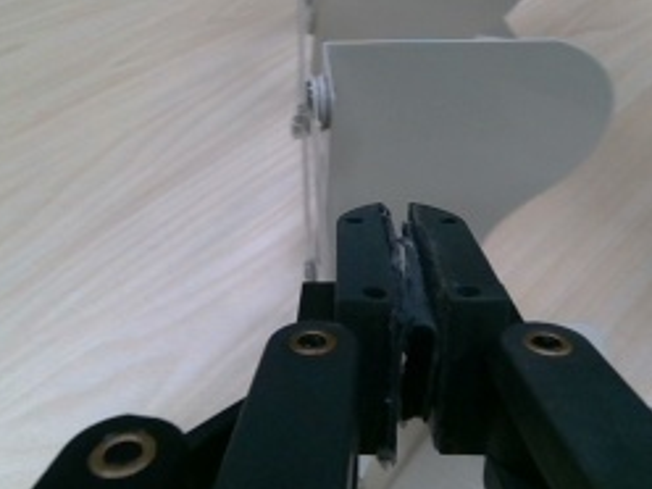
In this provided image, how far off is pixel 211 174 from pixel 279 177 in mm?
39

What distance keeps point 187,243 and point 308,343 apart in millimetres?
234

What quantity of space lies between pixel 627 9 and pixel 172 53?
1.152 ft

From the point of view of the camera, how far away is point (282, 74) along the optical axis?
37.4 centimetres

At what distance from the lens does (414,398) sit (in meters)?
0.089

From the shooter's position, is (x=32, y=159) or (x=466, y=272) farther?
(x=32, y=159)

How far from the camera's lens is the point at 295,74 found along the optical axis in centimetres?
37.5

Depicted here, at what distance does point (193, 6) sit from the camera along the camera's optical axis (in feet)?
1.348

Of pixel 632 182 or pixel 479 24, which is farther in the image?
pixel 632 182

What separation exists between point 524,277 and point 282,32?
23.7 cm

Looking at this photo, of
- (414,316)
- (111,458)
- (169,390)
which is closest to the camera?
(111,458)

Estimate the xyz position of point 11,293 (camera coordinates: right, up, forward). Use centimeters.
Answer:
(-15.1, -2.3, 28.0)

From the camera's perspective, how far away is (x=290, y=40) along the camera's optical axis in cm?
39.4

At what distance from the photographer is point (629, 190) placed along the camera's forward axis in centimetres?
33.2

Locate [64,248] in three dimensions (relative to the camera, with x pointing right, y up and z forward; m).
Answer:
(-0.133, -0.002, 0.294)

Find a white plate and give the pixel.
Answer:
(461,124)

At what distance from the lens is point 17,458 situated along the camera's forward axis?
9.41 inches

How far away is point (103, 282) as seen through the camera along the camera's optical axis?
0.285 meters
